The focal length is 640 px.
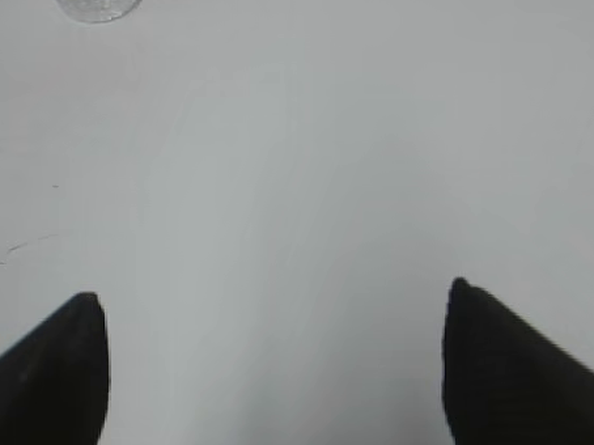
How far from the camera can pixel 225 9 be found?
48.4 cm

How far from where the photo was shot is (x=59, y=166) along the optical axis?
0.403 m

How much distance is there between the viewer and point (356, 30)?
18.72 inches

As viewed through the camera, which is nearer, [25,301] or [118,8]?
[25,301]

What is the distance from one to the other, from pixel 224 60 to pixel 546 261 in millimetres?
252

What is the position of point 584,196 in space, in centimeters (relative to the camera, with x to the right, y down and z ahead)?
(17.6, -1.6, 40.1)

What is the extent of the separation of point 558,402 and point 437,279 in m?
0.288

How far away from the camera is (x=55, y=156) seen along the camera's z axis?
407 mm

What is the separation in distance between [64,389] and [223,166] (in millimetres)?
316

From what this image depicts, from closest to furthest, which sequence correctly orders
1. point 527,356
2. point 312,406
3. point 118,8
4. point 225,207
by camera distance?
point 527,356
point 312,406
point 225,207
point 118,8

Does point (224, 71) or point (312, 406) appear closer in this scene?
point (312, 406)

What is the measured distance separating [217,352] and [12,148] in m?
0.195

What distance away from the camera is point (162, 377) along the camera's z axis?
1.096 feet

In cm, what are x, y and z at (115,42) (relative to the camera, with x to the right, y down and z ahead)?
(-13.3, -13.2, 46.3)

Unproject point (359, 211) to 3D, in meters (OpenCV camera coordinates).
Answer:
(0.038, -0.007, 0.391)

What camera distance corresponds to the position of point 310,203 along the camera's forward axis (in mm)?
393

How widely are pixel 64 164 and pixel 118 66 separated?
9.0 cm

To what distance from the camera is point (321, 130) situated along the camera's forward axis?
424 mm

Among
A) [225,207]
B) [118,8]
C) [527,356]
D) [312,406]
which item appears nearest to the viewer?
[527,356]

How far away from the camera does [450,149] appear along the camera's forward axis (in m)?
0.418

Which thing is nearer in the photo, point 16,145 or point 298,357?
point 298,357

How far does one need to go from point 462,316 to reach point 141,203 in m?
0.303

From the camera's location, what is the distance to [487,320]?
0.344 feet
